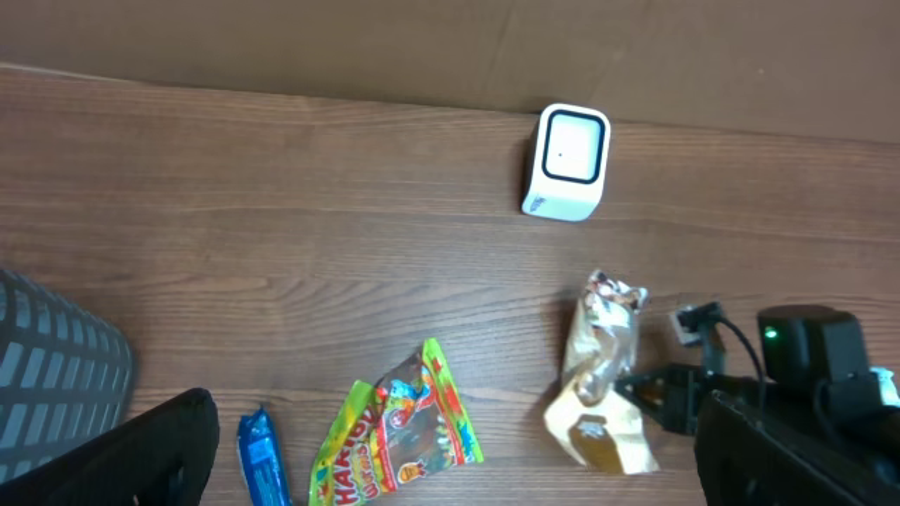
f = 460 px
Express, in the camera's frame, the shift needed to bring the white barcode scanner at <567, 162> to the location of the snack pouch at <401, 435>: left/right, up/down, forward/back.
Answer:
188 mm to the left / 287 mm down / 106 mm back
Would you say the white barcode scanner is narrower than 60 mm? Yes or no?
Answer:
no
